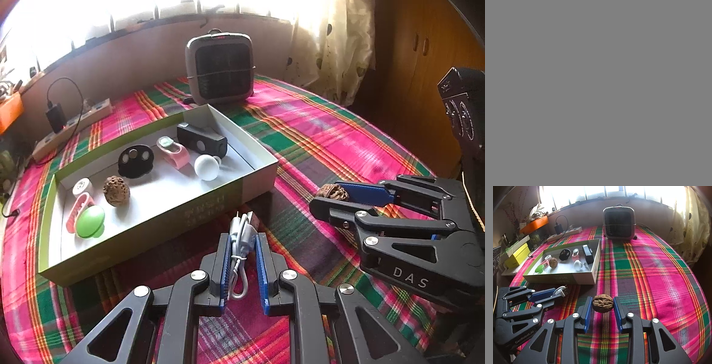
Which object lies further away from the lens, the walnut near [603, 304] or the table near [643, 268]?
the table

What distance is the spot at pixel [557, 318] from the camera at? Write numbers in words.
thirteen centimetres

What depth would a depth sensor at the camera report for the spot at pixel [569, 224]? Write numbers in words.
fifty-four centimetres

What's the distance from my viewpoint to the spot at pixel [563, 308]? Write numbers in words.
fourteen centimetres

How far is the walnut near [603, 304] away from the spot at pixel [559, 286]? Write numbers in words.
thirteen centimetres

